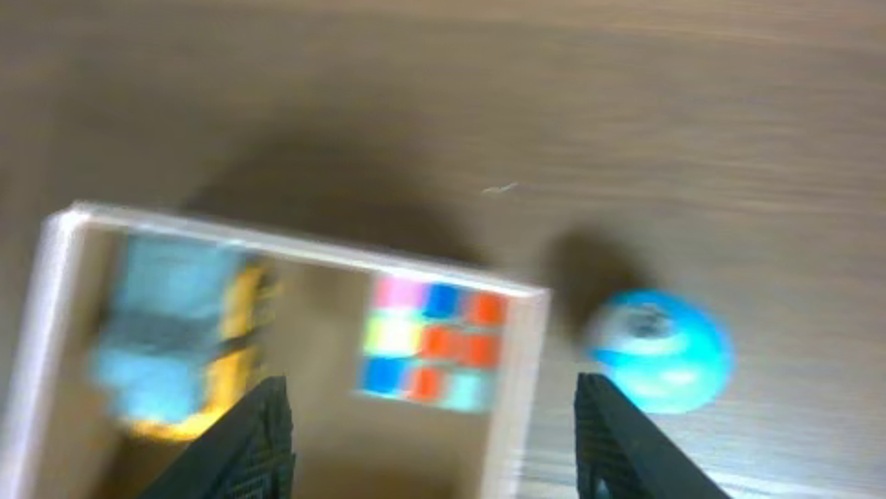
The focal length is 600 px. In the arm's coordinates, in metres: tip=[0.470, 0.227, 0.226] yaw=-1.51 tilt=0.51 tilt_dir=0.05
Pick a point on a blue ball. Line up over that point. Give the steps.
Blue ball: pixel (661, 345)
Going straight down, the gripper lands at: (415, 299)
Gap right in the image ≈ 0.112 m
Gap up in the image ≈ -0.021 m
Image right, in the arm's axes = (cos(yaw), sin(yaw)) = (cos(-1.51), sin(-1.51)) = (0.061, -0.998)
Image up, in the arm's axes = (-sin(yaw), cos(yaw)) = (0.998, 0.061)
Move = gap right × image right + gap up × image up = 0.112 × (0.061, -0.998) + (-0.021) × (0.998, 0.061) = (-0.014, -0.113) m
Goal = tip + move = (0.470, 0.227) + (-0.014, -0.113) = (0.456, 0.114) m
Length of the move = √((-0.014)² + (-0.113)²) = 0.114 m
Lined up already (within 0.02 m)? 0.114 ≥ 0.02, so no
